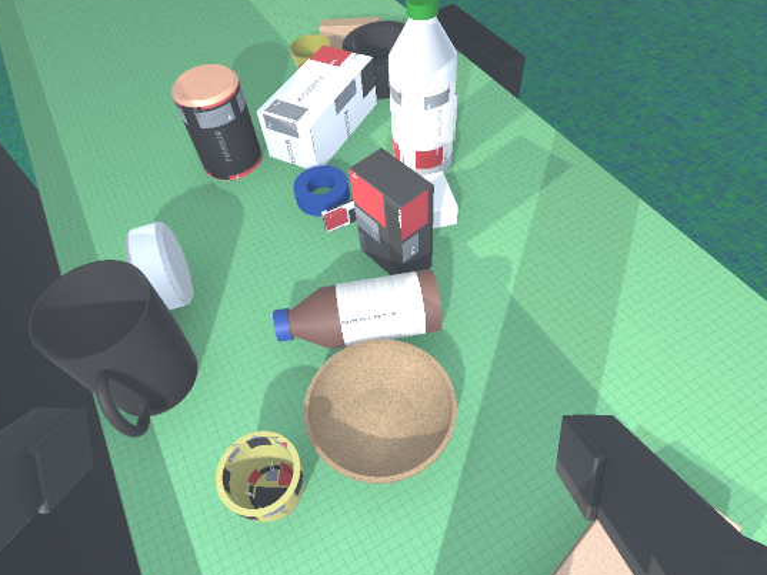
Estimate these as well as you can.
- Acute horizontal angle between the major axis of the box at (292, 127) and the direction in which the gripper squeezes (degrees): 61
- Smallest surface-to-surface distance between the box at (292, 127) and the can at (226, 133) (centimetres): 0.9
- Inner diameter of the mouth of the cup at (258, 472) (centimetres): 5.3
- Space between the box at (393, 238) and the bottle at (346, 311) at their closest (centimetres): 1.2
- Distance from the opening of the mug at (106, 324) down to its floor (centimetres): 11.0
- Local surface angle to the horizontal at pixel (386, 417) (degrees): 0
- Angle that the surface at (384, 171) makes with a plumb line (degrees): 90
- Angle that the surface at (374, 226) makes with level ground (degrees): 90
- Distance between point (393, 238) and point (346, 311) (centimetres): 8.4
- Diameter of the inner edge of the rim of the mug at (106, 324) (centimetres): 9.1
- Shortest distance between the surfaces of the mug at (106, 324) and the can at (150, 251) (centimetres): 0.9
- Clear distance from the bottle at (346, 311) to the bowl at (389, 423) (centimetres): 0.4
